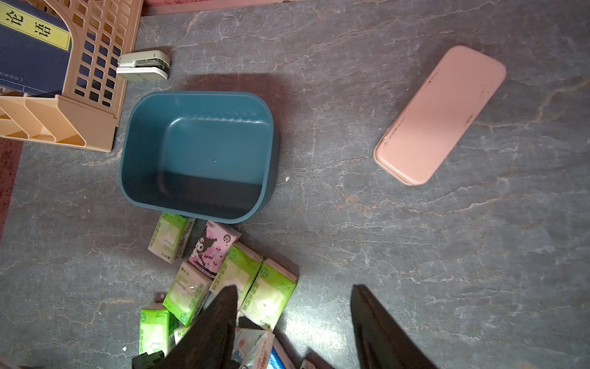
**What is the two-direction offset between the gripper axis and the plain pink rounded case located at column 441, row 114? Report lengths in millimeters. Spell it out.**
One hundred seventy-eight millimetres right, then forty-three millimetres up

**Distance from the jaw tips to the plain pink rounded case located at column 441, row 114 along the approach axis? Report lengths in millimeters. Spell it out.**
One hundred ninety-four millimetres

